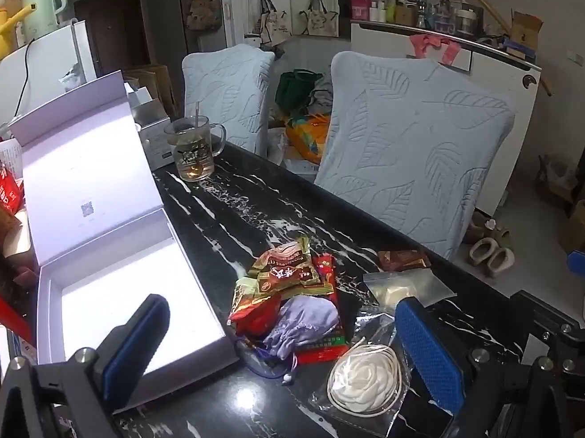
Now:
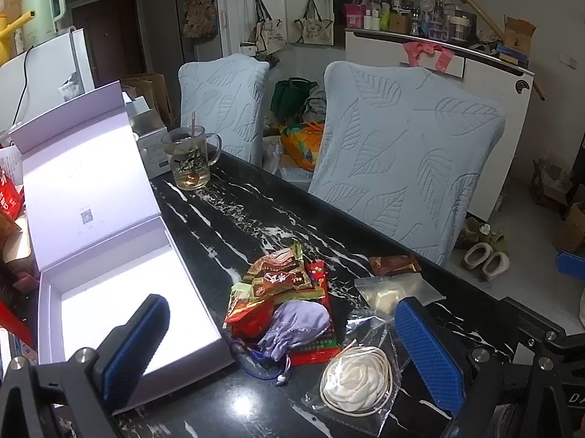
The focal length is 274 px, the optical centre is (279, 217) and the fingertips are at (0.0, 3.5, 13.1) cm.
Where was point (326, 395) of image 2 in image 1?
[333, 395]
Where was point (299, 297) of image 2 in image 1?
[306, 293]
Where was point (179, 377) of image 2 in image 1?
[180, 376]
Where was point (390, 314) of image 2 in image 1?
[394, 313]
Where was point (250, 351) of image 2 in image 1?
[255, 349]
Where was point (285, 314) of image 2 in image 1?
[292, 311]
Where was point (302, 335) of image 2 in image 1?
[310, 333]
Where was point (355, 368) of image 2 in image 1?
[364, 368]
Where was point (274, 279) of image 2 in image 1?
[280, 273]
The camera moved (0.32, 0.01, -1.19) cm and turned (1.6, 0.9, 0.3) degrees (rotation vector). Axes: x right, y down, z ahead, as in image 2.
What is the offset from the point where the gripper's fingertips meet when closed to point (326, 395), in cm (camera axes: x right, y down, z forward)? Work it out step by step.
Match in image 1: (333, 395)
Lens distortion: significant, but it mostly cancels in the depth
Without the rotation = (333, 395) rotated by (-1.6, -0.9, -0.3) degrees = (330, 405)
Disparity in y = 405 - 395 = 10 px
Pixels from centre = 405 - 217 = 188 px
Depth = (focal length * move down - pixels from centre * move ahead) / disparity = (274 * 0.01 - 188 * (-1.19)) / 10 = (2.74 - (-223.72)) / 10 = 226.46 / 10 = 22.6 cm
Right of the camera ~ 4.7 cm
Down from the camera ~ 17.6 cm
From the fingertips = (right, down, depth) - fingertips = (4.7, 17.6, 22.6) - (0.0, 3.5, 13.1) = (4.7, 14.1, 9.5) cm
Between the fingers? no
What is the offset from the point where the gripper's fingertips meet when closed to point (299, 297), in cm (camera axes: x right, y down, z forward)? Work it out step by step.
Match in image 1: (306, 293)
Lens distortion: small
Without the rotation = (306, 293) rotated by (-1.6, -0.9, -0.3) degrees = (302, 301)
Disparity in y = 301 - 297 = 4 px, too small to triangulate
Depth by eye ~ 28.0 cm
Right of the camera ~ 2.1 cm
Down from the camera ~ 8.5 cm
From the fingertips = (right, down, depth) - fingertips = (2.1, 8.5, 28.0) - (0.0, 3.5, 13.1) = (2.1, 5.0, 14.9) cm
Between the fingers? no
